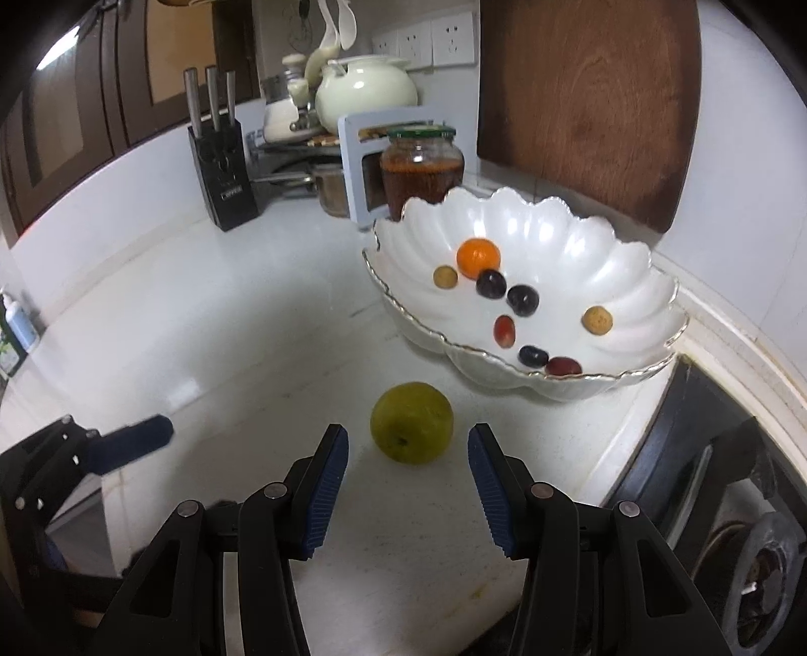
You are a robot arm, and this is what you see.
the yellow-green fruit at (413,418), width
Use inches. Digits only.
1.8
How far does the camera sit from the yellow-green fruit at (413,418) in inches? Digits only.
6.3
